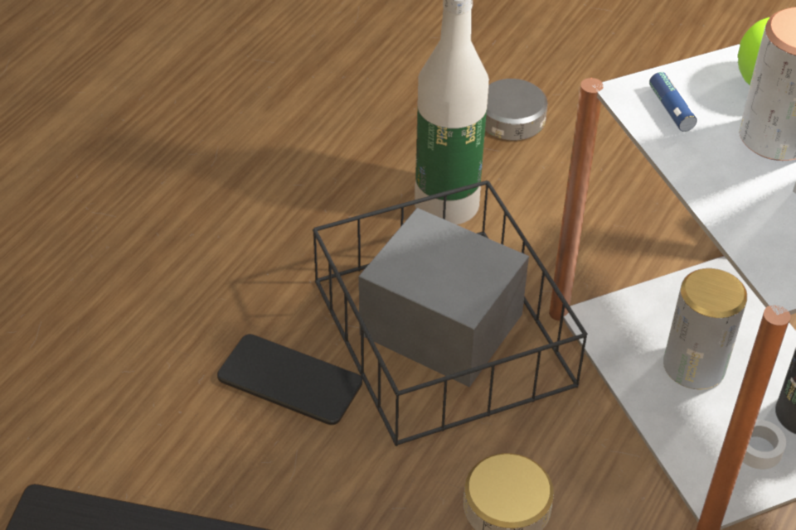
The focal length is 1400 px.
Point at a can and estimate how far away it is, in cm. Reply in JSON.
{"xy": [704, 328], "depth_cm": 137.8}
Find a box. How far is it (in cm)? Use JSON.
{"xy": [443, 295], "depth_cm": 141.8}
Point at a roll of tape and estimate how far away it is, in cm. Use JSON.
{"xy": [774, 439], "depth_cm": 139.7}
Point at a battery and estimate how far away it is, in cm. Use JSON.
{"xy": [672, 101], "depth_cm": 125.3}
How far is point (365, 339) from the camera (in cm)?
150.0
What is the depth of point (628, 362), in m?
1.475
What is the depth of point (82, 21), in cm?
187.3
